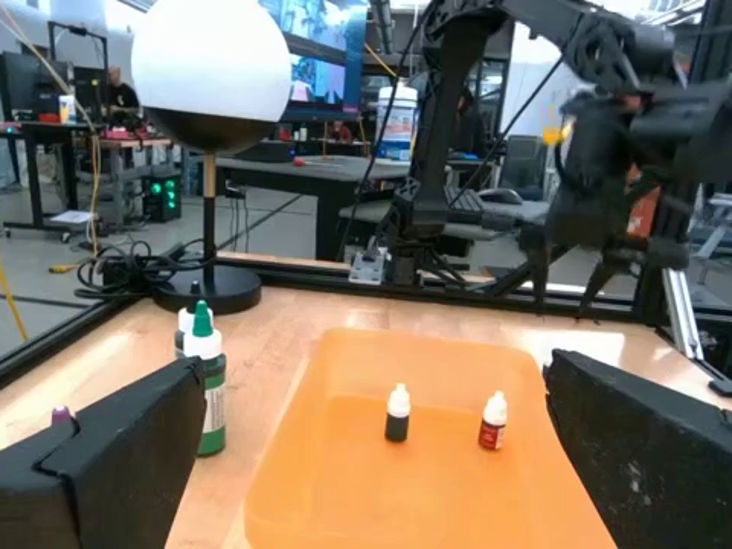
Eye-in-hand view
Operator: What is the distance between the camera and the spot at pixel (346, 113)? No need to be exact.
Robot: 168 centimeters
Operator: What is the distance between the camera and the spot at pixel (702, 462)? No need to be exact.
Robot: 7 centimeters
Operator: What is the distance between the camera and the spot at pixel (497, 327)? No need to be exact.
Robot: 69 centimeters
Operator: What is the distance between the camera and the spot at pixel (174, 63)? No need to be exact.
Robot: 53 centimeters
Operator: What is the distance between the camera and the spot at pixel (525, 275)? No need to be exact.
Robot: 75 centimeters
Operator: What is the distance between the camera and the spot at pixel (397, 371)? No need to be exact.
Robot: 47 centimeters
